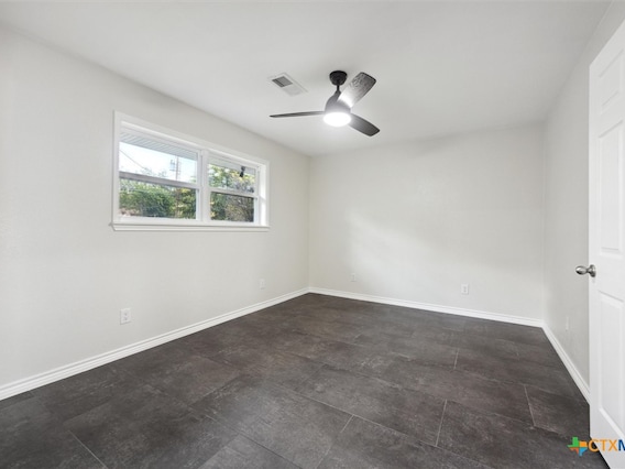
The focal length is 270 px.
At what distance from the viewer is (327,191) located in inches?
191

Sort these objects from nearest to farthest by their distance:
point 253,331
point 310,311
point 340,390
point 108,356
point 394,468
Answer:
point 394,468 → point 340,390 → point 108,356 → point 253,331 → point 310,311

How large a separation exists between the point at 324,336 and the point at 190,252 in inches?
68.0

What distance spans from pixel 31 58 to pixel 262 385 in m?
2.87

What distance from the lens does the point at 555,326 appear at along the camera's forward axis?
2.75 m

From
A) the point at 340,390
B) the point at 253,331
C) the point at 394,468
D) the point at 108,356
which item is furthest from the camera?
the point at 253,331

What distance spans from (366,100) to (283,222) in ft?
7.40

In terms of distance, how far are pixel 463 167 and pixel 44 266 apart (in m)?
4.54

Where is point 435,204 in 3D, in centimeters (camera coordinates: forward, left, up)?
(394, -176, 43)

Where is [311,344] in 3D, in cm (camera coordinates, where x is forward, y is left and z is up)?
(277, 1, -111)

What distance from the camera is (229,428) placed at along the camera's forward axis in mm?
1568

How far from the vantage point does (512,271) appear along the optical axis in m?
3.48

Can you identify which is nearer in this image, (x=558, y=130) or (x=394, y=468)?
(x=394, y=468)

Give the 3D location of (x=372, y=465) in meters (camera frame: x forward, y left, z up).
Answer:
(1.33, -0.29, -1.12)

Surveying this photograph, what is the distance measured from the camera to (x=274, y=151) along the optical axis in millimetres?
4214

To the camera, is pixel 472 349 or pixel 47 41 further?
pixel 472 349

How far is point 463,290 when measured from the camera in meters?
3.75

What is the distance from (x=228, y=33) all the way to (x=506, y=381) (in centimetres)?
325

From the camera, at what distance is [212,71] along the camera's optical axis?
7.64ft

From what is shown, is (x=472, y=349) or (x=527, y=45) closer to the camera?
(x=527, y=45)

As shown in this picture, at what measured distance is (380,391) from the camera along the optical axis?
196cm

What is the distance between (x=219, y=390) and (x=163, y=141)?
241cm

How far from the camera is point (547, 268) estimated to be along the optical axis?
10.3 feet
